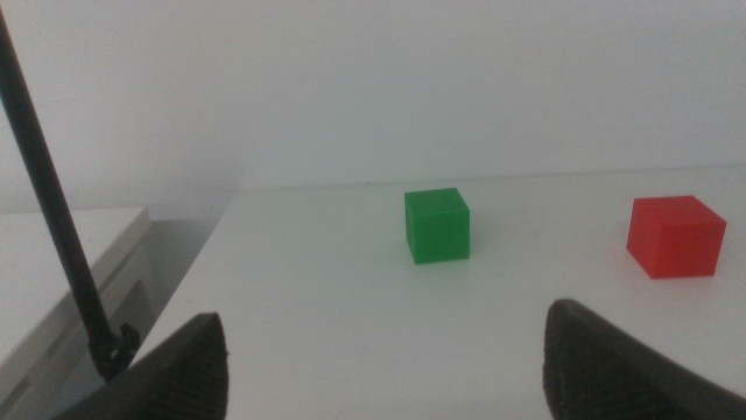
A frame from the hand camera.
<question>which way from the red cube seen at <677, 229> are the jaws in the image, right or left?</question>
<answer>Left</answer>
<question>Which way across the photo must the green cube seen at <436, 208> be dragged so that it reaches the red cube seen at <677, 229>? Answer right or left.</question>
<answer>Right</answer>
<question>Moving forward 0.12 metres, would the gripper's fingertips go farther than the red cube seen at <677, 229>? True or false?</question>
<answer>False</answer>
